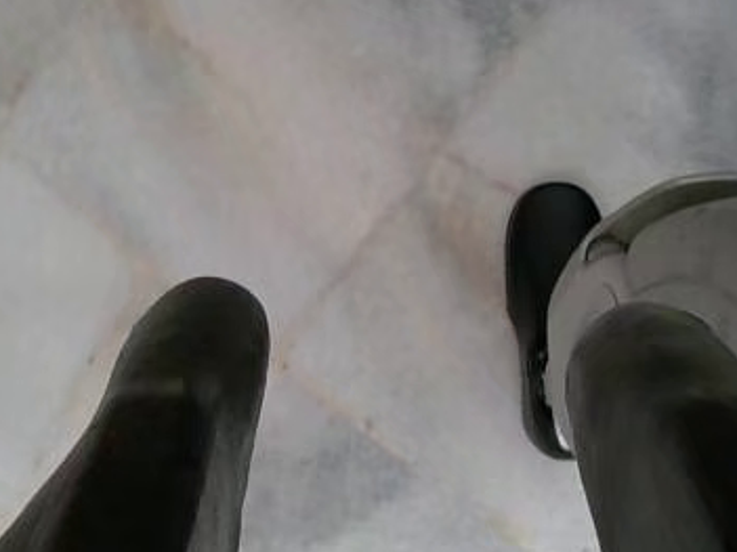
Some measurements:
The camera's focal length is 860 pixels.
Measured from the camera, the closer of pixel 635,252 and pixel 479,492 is pixel 635,252.
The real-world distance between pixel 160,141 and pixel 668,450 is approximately 59.7 cm.
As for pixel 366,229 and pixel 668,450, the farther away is pixel 366,229.
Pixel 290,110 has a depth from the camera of 62.1 cm.
